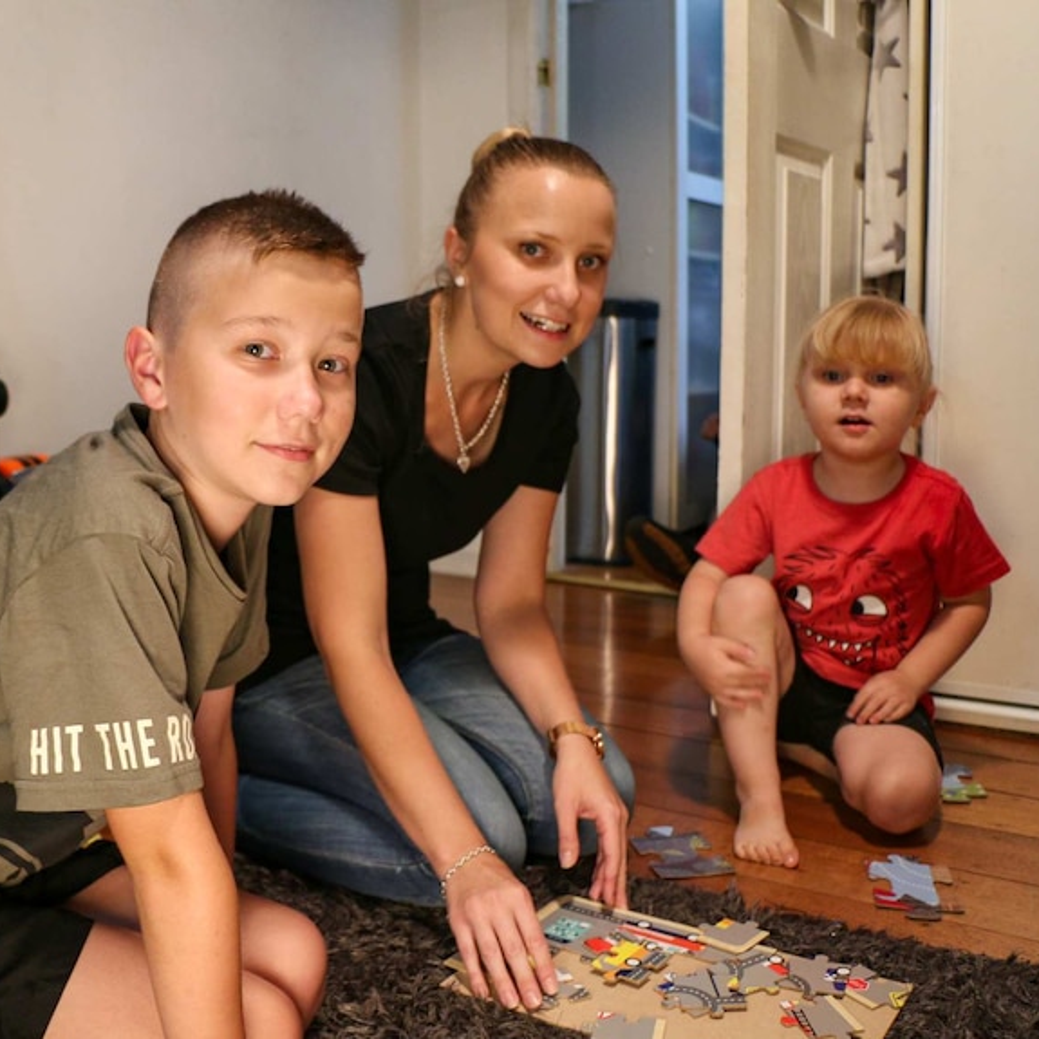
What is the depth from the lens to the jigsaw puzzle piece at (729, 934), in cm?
144.6
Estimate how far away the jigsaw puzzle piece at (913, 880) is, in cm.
168.4
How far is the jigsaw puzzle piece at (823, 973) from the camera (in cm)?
135.7
